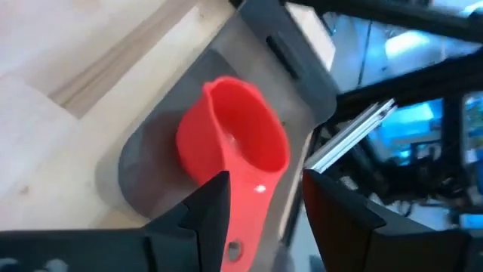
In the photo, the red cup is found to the left of the gripper.
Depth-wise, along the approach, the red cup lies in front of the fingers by 116 millimetres.
